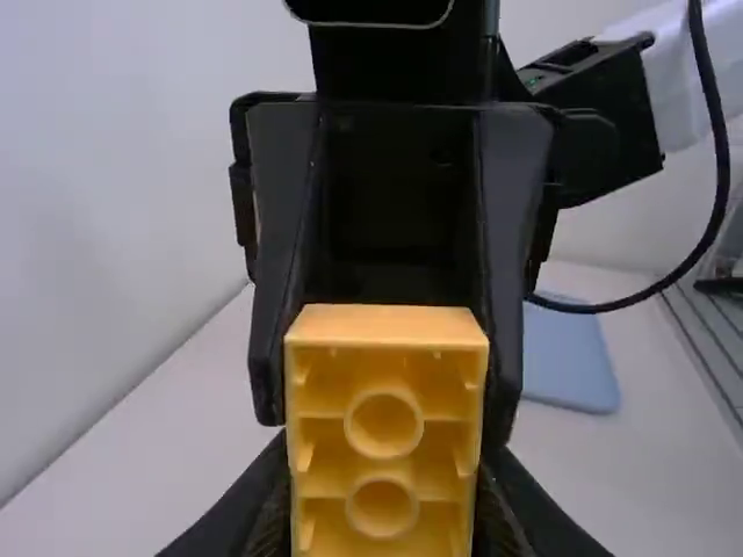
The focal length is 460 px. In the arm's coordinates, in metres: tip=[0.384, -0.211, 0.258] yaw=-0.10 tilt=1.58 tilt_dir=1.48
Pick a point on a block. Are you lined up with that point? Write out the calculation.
Block: at (383, 435)
Where the gripper would land if lowered vertically: (383, 447)
Error right in the image ≈ 0.000 m
Error up in the image ≈ -0.013 m, after correcting for the viewing angle (in raw pixels, the point is above the landing spot)
Image right, in the arm's axes = (cos(yaw), sin(yaw)) = (cos(-0.10), sin(-0.10)) = (0.995, -0.100)
Image up, in the arm's axes = (-sin(yaw), cos(yaw)) = (0.100, 0.995)
Move = error right × image right + error up × image up = 0.000 × (0.995, -0.100) + (-0.013) × (0.100, 0.995) = (-0.001, -0.013) m
New position = tip + move = (0.384, -0.211) + (-0.001, -0.013) = (0.383, -0.224) m
Distance to move = √((-0.001)² + (-0.013)²) = 0.013 m
Lined up (within 0.02 m)? 0.013 < 0.02, so yes
